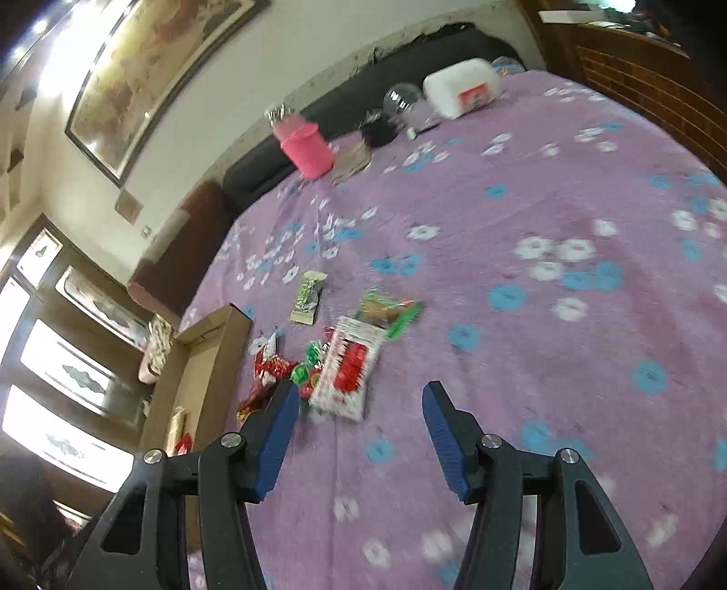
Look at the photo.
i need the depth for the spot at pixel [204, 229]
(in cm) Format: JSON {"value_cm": 148.9}
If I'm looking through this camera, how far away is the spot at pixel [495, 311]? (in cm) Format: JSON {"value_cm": 17.1}
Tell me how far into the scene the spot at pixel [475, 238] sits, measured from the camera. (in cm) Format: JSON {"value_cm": 21.3}
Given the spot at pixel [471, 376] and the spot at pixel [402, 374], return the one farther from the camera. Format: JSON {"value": "spot at pixel [402, 374]"}
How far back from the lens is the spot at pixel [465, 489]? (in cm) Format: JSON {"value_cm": 6.2}
